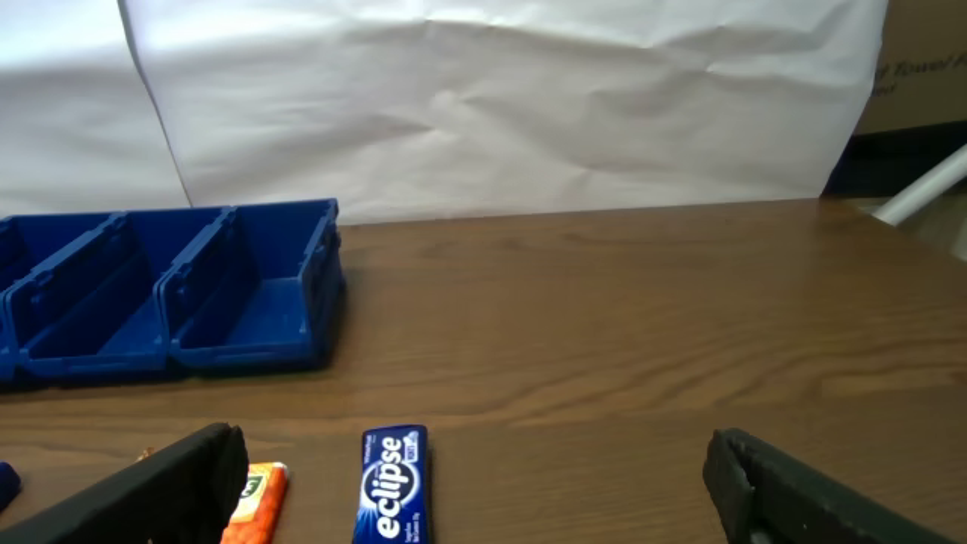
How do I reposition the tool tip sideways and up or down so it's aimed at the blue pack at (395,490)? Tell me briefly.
4.7 cm left and 14.6 cm down, roughly.
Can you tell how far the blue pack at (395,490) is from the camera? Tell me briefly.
Depth: 25.7 cm.
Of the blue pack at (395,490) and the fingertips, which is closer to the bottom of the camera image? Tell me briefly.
The blue pack at (395,490) is closer to the bottom edge than the fingertips.
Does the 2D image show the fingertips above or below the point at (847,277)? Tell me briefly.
In the 2D image, the fingertips are below the point at (847,277).
